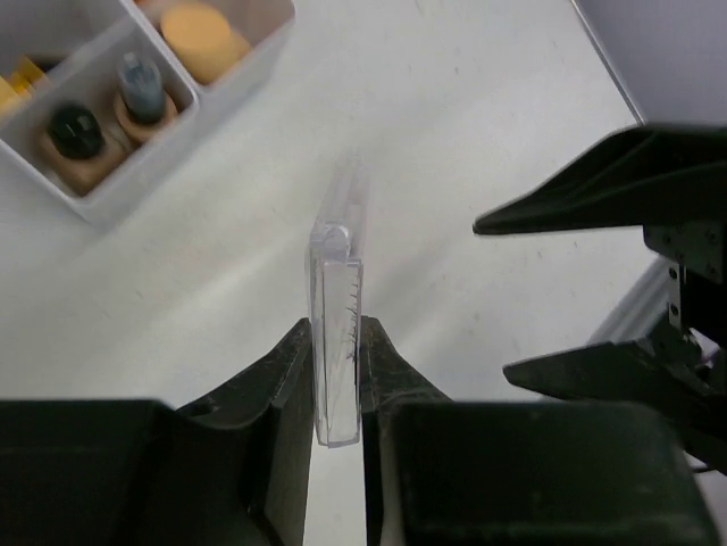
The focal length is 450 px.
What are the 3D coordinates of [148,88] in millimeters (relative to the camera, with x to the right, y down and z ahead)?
(-119, -109, 255)

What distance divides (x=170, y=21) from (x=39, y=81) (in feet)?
0.278

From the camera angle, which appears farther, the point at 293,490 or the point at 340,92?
the point at 340,92

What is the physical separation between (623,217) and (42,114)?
0.988ft

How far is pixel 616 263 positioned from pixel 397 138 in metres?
0.282

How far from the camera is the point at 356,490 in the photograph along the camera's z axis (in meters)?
0.352

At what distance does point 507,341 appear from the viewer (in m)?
0.420

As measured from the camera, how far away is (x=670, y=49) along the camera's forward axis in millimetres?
506

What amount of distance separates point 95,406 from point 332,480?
13.65 inches

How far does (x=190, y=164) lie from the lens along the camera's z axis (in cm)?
33.7

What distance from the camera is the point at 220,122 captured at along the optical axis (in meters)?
0.344

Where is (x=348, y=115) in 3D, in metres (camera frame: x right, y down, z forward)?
(-0.006, -0.143, 0.393)

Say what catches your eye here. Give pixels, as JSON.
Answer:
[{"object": "clear packet", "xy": [337, 290]}]

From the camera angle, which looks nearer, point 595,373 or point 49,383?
point 595,373

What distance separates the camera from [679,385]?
20.0 centimetres

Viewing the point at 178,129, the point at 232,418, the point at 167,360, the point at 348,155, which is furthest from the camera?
the point at 348,155

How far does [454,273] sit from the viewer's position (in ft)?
1.345

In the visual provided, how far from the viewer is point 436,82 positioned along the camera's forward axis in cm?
43.1
